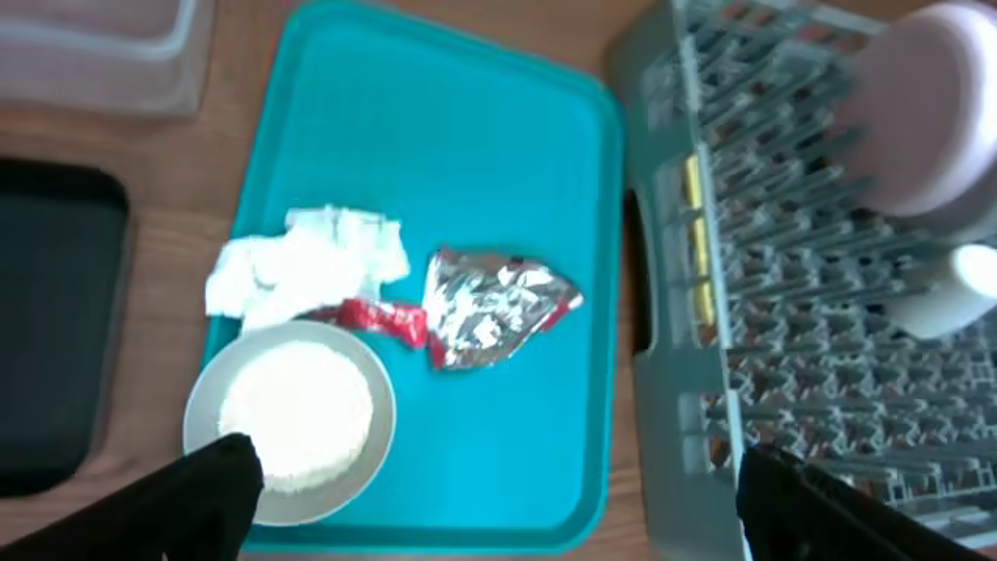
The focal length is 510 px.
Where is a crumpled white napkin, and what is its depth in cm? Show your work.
Location: (304, 256)
Edge pixels: (205, 288), (400, 236)
Span in the image = √((400 − 205)² + (288 − 236)²) = 202 px
Actual span ≈ 12.7 cm
Distance from the camera = focal length × actual span / span in the image = 510 × 12.7 / 202 = 32.1 cm
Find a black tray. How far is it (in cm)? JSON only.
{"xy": [45, 326], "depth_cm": 31.1}
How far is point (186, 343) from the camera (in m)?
0.337
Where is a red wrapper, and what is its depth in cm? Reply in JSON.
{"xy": [382, 318], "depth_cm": 37.1}
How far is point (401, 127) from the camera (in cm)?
41.9
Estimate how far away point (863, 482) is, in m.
0.464
